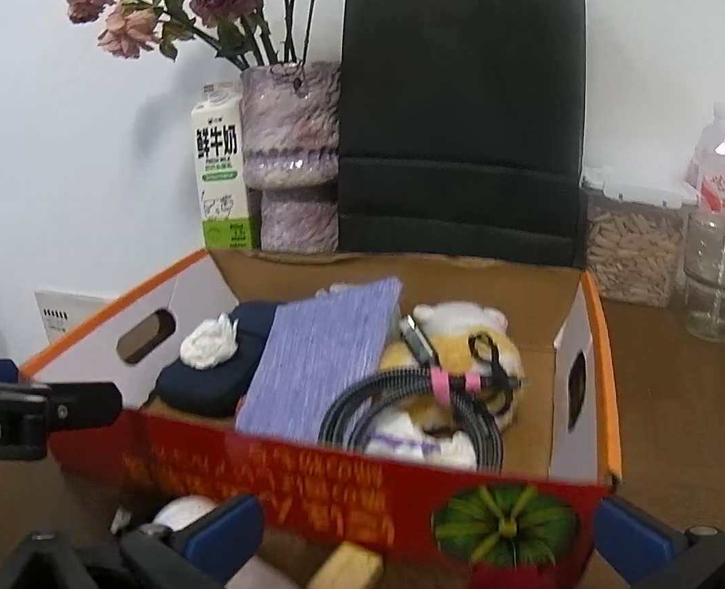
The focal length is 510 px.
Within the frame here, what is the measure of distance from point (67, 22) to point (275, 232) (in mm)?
732

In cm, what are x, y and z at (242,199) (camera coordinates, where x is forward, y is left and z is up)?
(65.3, 16.0, 12.8)

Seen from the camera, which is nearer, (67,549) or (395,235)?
(67,549)

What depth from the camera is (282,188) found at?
57.9 centimetres

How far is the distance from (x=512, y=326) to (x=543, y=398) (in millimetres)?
75

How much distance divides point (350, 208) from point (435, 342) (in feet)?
0.998

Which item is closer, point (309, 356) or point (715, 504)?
point (715, 504)

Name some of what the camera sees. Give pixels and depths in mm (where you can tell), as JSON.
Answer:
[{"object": "plush toy", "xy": [464, 322]}, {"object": "jar", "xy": [634, 254], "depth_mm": 447}, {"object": "navy pouch", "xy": [203, 387], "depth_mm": 321}, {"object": "coiled black cable", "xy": [409, 403]}, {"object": "tan block", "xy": [346, 575], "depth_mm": 194}, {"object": "white crumpled tissue", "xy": [211, 345], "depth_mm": 330}]

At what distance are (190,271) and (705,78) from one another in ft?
1.857

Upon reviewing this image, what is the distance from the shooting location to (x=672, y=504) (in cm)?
22.2

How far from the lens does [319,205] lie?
0.608 m

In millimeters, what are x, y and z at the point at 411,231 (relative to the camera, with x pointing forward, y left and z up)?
(539, -51, 67)

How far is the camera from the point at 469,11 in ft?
1.430

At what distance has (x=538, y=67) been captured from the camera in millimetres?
419

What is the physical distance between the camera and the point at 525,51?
421mm

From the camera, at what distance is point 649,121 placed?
48.6 cm

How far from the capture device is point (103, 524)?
0.240 meters

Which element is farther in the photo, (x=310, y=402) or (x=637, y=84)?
(x=637, y=84)
